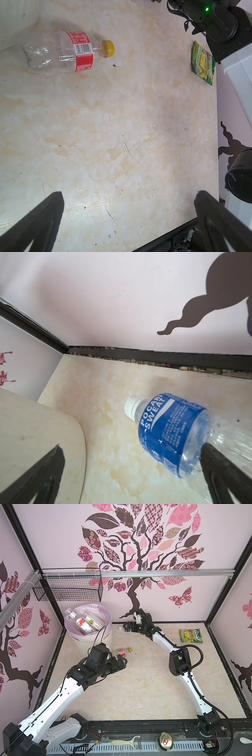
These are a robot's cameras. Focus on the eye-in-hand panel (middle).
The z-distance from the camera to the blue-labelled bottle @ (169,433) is 118 mm.
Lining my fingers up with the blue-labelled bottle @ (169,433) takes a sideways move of 33 mm to the right.
